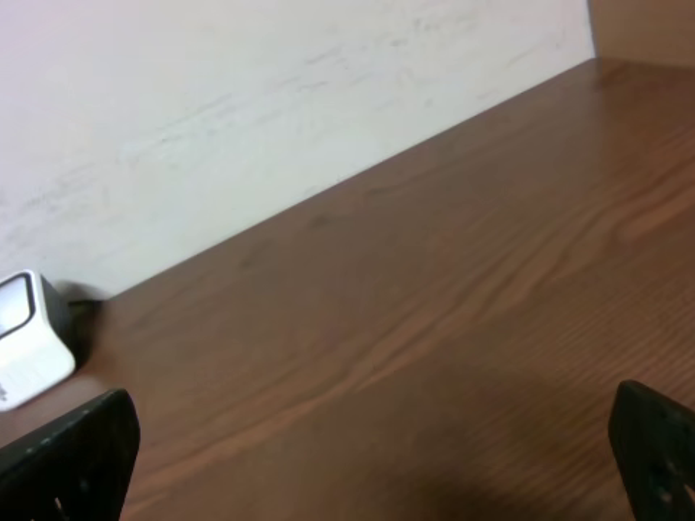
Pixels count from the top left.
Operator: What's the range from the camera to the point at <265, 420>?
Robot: About 33.0 cm
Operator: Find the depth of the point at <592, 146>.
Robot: About 45.5 cm
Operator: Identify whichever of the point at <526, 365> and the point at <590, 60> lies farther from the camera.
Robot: The point at <590, 60>
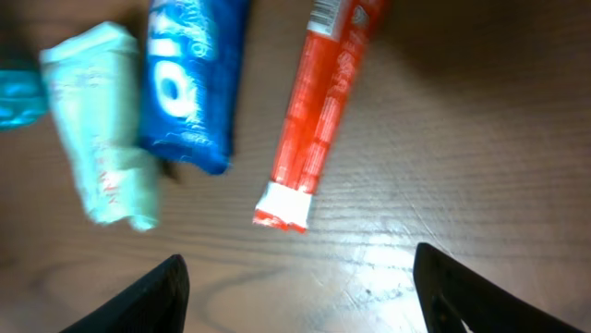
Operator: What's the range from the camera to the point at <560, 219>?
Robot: About 14.1 cm
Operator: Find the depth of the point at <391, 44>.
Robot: About 14.4 cm
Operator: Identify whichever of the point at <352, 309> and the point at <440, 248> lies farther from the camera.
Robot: The point at <352, 309>
